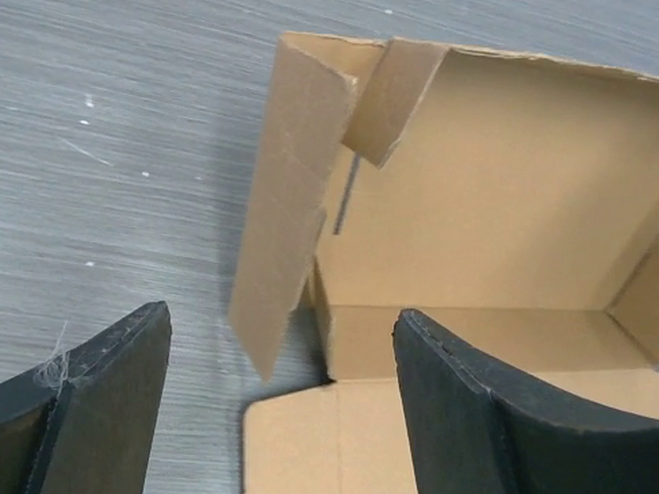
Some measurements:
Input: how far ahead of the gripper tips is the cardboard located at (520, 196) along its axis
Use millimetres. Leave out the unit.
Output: 170
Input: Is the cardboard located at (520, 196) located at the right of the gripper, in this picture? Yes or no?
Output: yes
